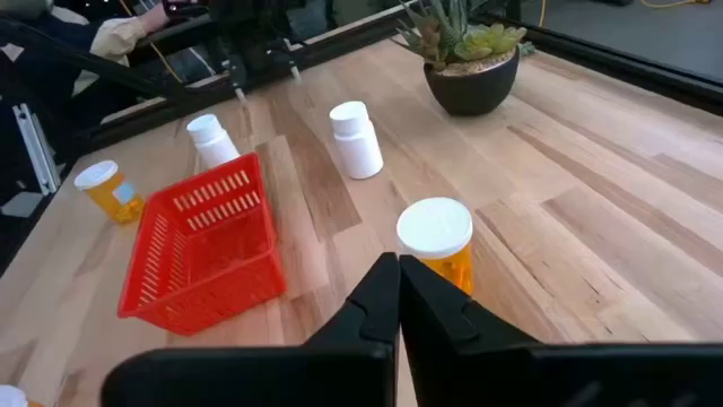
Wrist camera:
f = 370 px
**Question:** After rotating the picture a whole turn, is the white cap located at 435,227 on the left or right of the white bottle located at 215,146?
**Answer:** Right.

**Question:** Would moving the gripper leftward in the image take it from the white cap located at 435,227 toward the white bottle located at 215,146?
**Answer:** Yes.

